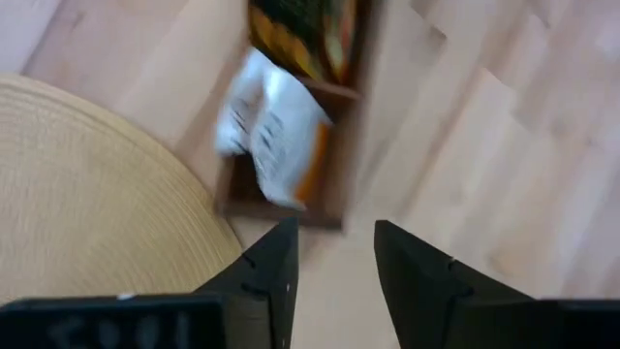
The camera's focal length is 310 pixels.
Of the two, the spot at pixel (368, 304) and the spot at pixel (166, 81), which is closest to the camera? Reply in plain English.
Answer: Between the spot at pixel (368, 304) and the spot at pixel (166, 81), the one that comes first in depth is the spot at pixel (166, 81).
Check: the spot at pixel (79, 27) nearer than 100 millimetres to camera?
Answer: no
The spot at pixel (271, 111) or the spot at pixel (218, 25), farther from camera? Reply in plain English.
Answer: Of the two, the spot at pixel (271, 111) and the spot at pixel (218, 25), the farther is the spot at pixel (218, 25).
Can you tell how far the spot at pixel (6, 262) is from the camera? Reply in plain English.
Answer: As far as I can tell, the spot at pixel (6, 262) is 188 millimetres from the camera.
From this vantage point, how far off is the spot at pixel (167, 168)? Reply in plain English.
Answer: The spot at pixel (167, 168) appears at a camera distance of 209 millimetres.
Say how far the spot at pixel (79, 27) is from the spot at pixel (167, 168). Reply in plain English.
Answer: From the spot at pixel (79, 27) to the spot at pixel (167, 168) it is 103 millimetres.
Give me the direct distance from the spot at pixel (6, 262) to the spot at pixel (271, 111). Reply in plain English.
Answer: In the real scene, the spot at pixel (6, 262) and the spot at pixel (271, 111) are separated by 186 millimetres, point to point.
